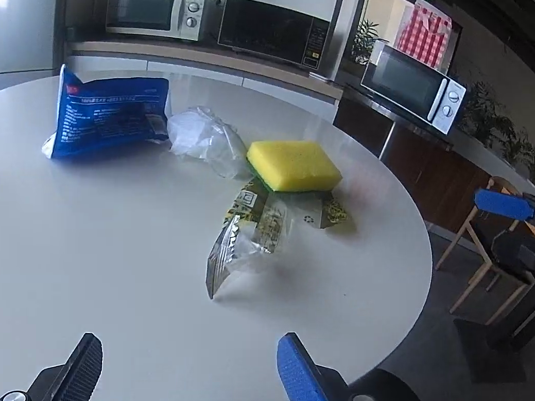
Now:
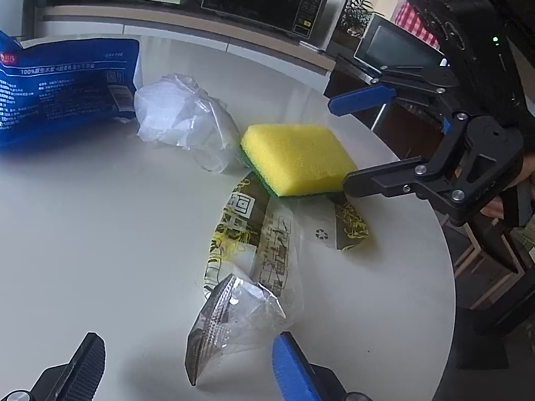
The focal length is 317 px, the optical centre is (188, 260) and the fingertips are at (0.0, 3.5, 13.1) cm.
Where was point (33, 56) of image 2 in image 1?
[90, 89]
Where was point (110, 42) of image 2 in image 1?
[147, 80]
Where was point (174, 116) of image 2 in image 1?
[197, 136]
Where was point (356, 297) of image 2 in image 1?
[335, 262]
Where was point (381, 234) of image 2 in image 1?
[362, 222]
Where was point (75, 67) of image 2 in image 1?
[121, 99]
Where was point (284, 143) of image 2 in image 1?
[278, 153]
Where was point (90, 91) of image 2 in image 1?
[133, 118]
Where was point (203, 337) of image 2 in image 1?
[216, 265]
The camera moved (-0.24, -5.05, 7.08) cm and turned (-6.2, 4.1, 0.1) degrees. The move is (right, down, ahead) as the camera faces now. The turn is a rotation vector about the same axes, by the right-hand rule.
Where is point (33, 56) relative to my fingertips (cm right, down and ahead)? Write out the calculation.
In image 1: (90, 89)
Lens distortion: too large to triangulate
Estimated depth ≈ 18.4 cm
Right of the camera ≈ -11.9 cm
Down from the camera ≈ -15.6 cm
From the fingertips = (right, down, depth) − fingertips = (-11.9, -15.6, 18.4) − (0.0, 3.5, 13.1) = (-11.9, -19.1, 5.3) cm
Between the fingers? no
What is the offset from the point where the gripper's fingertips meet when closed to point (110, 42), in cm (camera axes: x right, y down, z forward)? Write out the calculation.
In image 1: (147, 80)
Lens distortion: too large to triangulate
Estimated depth ≈ 22.7 cm
Right of the camera ≈ -6.9 cm
Down from the camera ≈ -19.4 cm
From the fingertips = (right, down, depth) − fingertips = (-6.9, -19.4, 22.7) − (0.0, 3.5, 13.1) = (-6.9, -22.9, 9.6) cm
Between the fingers? no
